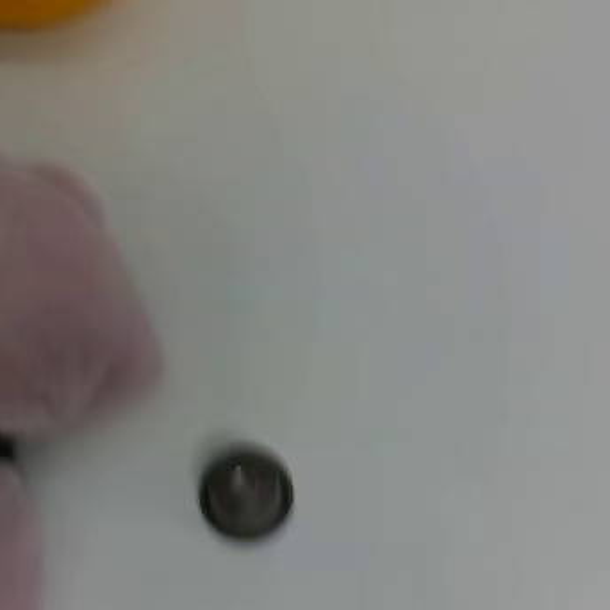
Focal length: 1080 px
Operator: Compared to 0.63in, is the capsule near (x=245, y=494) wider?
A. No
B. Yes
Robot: B
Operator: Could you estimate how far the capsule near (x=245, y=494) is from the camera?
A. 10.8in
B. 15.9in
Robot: B
